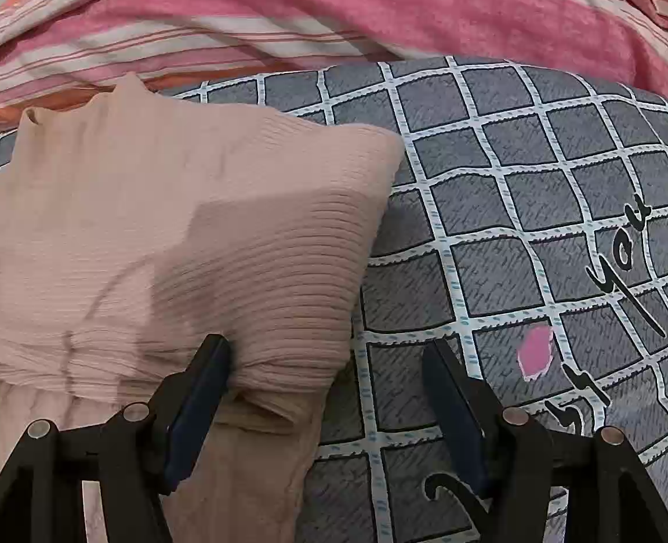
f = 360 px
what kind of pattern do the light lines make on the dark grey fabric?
they cross each other to make a grid of squares.
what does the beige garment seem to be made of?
ribbed knit fabric
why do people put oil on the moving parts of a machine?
it cuts down friction so the parts move smoothly and wear out more slowly.
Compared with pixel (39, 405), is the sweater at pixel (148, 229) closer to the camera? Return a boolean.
False
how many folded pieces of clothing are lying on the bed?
there's just one.
